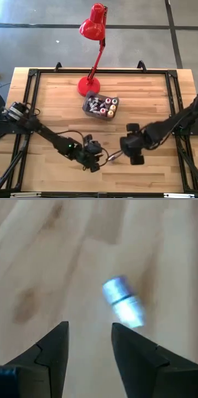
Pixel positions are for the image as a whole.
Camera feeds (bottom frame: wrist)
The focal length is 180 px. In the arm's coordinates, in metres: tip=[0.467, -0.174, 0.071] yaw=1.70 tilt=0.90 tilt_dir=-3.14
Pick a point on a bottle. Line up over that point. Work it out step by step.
Bottle: at (123, 304)
Going straight down, the gripper lands at: (79, 353)
Gap right in the image ≈ 0.036 m
Gap up in the image ≈ 0.040 m
Image right, in the arm's axes = (cos(yaw), sin(yaw)) = (cos(1.70), sin(1.70)) = (-0.129, 0.992)
Image up, in the arm's axes = (-sin(yaw), cos(yaw)) = (-0.992, -0.129)
Move = gap right * image right + gap up * image up = 0.036 * (-0.129, 0.992) + 0.040 * (-0.992, -0.129) = (-0.044, 0.031) m
Target = tip + move = (0.467, -0.174) + (-0.044, 0.031) = (0.423, -0.143) m
Distance to move = sqrt((-0.044)^2 + 0.031^2) = 0.054 m
Lined up before moving (within 0.02 m)? 0.054 >= 0.02, so no
